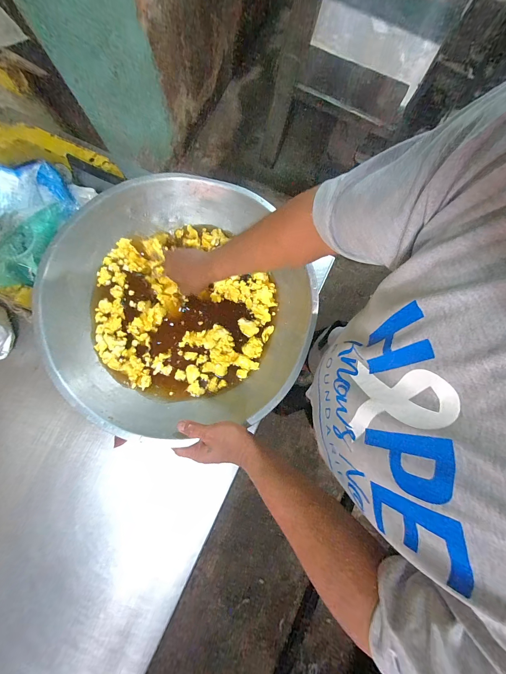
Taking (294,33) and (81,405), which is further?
(294,33)

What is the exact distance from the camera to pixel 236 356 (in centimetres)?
53.8

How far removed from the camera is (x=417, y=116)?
1.085 m

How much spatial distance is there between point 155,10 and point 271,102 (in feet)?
1.753

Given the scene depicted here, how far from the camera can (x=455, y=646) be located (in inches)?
7.55

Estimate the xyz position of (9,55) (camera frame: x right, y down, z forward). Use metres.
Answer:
(-0.341, -0.395, 0.380)

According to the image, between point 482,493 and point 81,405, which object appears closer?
point 482,493

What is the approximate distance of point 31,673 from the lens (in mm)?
481

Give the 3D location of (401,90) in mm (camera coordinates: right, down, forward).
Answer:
(567, -941, 1033)

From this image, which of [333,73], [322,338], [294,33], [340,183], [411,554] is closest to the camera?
[411,554]

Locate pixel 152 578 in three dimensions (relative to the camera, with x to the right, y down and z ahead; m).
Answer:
(-0.190, 0.457, 0.512)

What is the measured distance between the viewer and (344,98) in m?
1.134

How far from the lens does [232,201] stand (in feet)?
1.747

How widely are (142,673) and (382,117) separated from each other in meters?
1.815

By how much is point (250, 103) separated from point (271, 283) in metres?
1.302

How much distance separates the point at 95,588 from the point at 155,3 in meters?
1.629

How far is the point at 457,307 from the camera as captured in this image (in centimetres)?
19.5

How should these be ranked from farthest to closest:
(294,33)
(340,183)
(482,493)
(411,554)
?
(294,33), (340,183), (411,554), (482,493)

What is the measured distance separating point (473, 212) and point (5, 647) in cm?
92.5

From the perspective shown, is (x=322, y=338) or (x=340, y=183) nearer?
(x=340, y=183)

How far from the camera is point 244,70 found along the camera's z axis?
1.389 m

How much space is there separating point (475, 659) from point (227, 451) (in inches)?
11.63

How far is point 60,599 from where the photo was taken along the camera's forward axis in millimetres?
499
